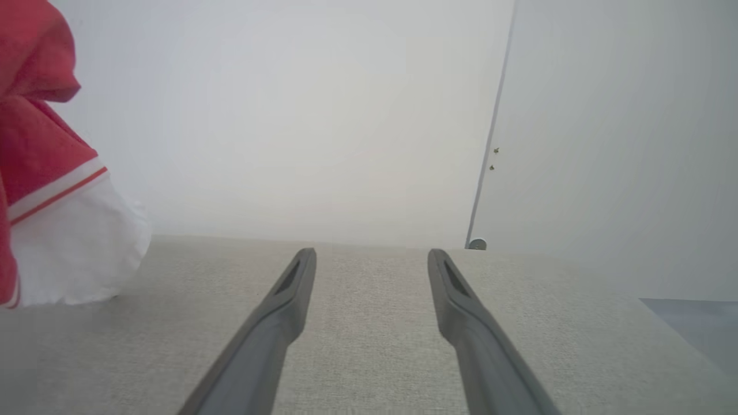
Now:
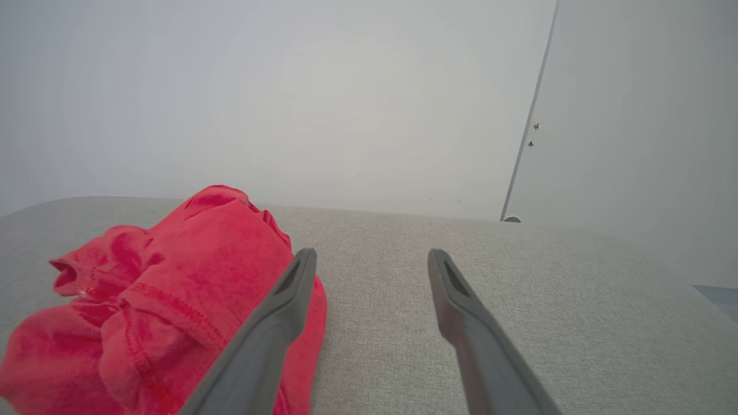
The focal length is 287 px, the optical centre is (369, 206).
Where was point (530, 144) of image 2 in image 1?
[491, 168]
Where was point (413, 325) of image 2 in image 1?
[360, 389]
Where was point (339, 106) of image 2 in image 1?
[297, 132]
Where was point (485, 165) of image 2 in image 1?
[448, 189]
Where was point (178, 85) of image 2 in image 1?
[121, 108]
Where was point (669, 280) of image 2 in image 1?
[630, 311]
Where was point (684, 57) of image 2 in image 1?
[632, 84]
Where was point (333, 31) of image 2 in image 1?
[288, 56]
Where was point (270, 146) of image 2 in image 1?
[224, 172]
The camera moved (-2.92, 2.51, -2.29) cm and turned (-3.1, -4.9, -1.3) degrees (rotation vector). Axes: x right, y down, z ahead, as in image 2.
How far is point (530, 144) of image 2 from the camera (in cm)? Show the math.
In image 1: (491, 168)
Lens distortion: small
Corrected for the turn = (491, 168) rotated by (3.1, 4.9, 1.3) degrees = (523, 153)
Disparity in y = 153 - 144 = 9 px, too small to triangulate
Depth ≈ 62.5 cm
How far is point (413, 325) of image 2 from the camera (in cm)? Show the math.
In image 1: (360, 389)
Lens distortion: small
Corrected for the turn = (360, 389) rotated by (3.1, 4.9, 1.3) degrees = (381, 368)
Disparity in y = 368 - 325 = 43 px
Pixels from centre = 368 - 206 = 162 px
Depth = (focal length × move down - pixels from centre × move ahead) / disparity = (287 × 2.51 - 162 × (-2.29)) / 43 = (720.37 - (-370.98)) / 43 = 1091.35 / 43 = 25.4 cm
